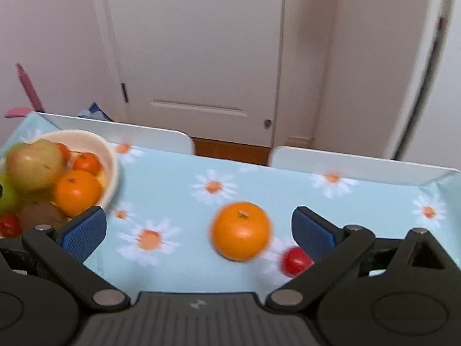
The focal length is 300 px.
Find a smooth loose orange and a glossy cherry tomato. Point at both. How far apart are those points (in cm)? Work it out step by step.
Smooth loose orange: at (241, 230), depth ≈ 26.7 cm
Glossy cherry tomato: at (296, 262), depth ≈ 25.7 cm
Difference across the image ≈ 6.2 cm
Depth difference = 26.7 - 25.7 = 1.0 cm
Total distance = √(difference across the image² + depth difference²) = √(6.2² + 1.0²) = 6.3 cm
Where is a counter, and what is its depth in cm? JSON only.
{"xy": [176, 181], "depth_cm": 37.5}
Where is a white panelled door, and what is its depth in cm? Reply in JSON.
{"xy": [193, 22], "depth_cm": 118.2}
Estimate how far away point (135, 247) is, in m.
0.305
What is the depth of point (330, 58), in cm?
104.6
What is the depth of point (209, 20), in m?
1.152
